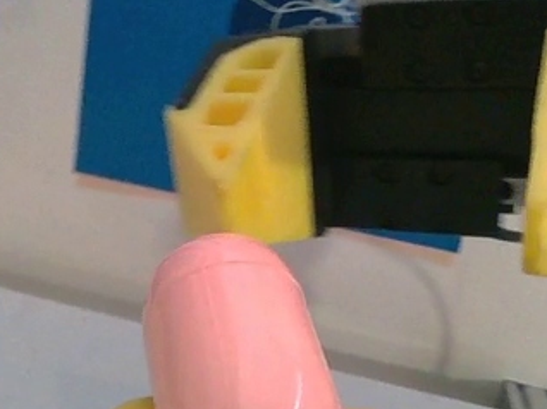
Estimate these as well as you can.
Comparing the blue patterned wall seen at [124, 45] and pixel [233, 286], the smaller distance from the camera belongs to pixel [233, 286].
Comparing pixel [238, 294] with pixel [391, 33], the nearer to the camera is pixel [238, 294].
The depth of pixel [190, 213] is 15.3 cm.
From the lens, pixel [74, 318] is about 68.4 cm away.
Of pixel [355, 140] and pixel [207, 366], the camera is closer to pixel [207, 366].
